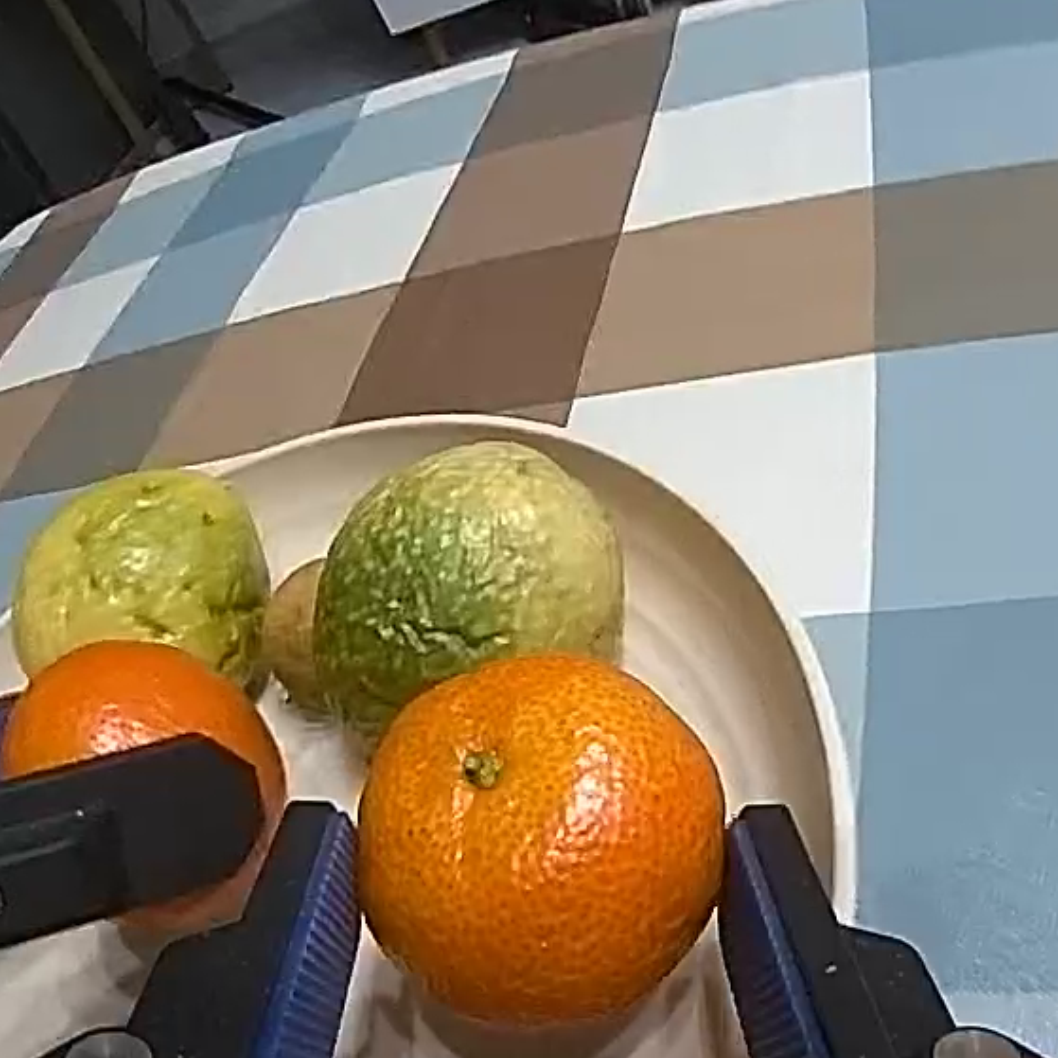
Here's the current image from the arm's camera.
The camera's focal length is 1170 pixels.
In this shot, the vertical image direction of the tangerine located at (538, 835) with respect to the green fruit located at (476, 553) is down.
Judged by distance to the camera, the tangerine versus the green fruit located at (476, 553) is closer.
